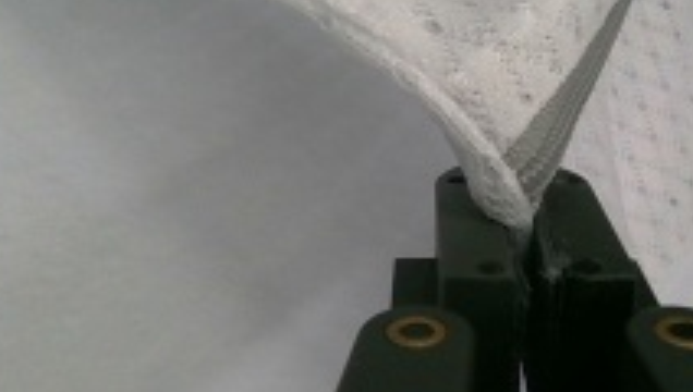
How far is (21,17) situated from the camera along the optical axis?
0.130 m

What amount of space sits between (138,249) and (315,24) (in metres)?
0.057

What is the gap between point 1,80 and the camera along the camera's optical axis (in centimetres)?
12.6

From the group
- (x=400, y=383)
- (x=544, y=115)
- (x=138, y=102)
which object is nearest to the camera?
(x=400, y=383)

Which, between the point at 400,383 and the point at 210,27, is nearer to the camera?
the point at 400,383

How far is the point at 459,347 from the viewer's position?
71 millimetres

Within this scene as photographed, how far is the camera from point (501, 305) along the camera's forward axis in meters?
0.080

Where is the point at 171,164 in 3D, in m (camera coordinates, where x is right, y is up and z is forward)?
(-0.030, 0.005, 0.130)

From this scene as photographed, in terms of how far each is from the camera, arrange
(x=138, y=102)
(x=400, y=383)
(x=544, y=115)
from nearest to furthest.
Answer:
(x=400, y=383)
(x=544, y=115)
(x=138, y=102)

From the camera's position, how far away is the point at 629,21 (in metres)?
0.170

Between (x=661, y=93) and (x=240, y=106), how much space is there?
0.102m

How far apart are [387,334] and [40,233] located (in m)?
0.070

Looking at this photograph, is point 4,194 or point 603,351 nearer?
point 603,351

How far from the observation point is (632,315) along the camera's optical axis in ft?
0.244

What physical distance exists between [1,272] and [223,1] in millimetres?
63

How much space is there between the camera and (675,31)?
0.570 feet

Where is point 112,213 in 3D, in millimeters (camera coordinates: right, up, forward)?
(-38, -3, 124)

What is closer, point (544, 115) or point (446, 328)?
point (446, 328)

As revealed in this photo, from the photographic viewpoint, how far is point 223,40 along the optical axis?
0.139 m

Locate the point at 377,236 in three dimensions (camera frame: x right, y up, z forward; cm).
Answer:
(0.6, -0.8, 13.6)

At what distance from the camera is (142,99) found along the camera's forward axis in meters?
0.132

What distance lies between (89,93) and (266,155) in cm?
3.2

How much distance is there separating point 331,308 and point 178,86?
4.9 centimetres
